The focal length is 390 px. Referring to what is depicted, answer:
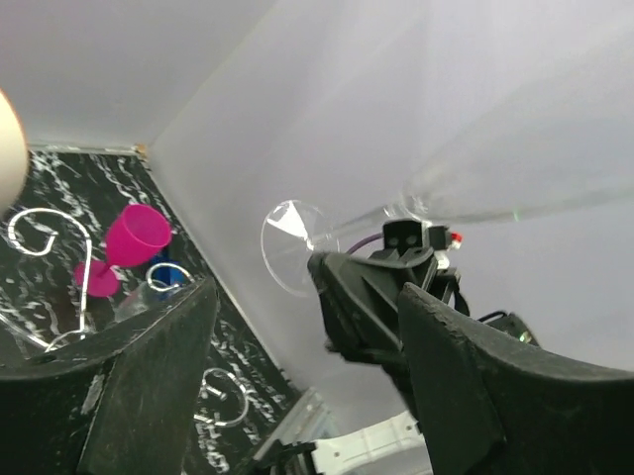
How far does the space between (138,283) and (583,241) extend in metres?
0.803

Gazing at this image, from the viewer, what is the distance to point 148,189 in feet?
3.029

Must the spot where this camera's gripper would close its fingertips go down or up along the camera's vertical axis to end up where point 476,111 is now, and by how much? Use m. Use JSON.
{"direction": "up", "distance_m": 0.247}

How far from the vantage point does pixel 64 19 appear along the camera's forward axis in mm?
602

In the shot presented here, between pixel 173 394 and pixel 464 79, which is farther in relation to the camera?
pixel 464 79

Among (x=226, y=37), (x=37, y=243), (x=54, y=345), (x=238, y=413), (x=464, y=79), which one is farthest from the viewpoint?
(x=226, y=37)

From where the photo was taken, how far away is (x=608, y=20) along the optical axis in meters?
0.587

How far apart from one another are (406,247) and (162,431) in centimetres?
29.1

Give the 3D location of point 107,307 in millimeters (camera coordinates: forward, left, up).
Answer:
(662, 348, -115)

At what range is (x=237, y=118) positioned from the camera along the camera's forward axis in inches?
35.52

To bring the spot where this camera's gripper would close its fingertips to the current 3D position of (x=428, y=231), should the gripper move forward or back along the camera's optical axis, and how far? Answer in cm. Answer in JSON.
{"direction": "forward", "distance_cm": 20.5}

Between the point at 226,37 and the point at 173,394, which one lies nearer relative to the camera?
the point at 173,394

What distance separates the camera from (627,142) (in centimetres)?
60.4

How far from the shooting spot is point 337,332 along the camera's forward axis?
0.262 meters

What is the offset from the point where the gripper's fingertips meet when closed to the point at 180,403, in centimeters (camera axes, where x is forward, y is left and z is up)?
(-3.6, 3.6, -2.9)

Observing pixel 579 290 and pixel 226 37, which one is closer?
pixel 579 290

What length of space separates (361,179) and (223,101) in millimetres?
389

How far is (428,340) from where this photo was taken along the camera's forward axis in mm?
112

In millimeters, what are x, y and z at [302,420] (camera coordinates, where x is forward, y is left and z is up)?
(854, 16, -397)

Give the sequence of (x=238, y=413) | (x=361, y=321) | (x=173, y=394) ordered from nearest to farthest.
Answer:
1. (x=173, y=394)
2. (x=361, y=321)
3. (x=238, y=413)

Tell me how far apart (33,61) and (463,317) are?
784 mm

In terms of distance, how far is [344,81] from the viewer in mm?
778

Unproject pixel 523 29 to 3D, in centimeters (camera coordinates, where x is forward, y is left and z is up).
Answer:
(63.3, -35.3, 34.9)

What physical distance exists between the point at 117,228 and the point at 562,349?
787 millimetres

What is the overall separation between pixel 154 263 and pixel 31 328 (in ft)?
0.879

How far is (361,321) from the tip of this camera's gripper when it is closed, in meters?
0.107

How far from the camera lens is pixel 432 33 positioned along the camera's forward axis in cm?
69.4
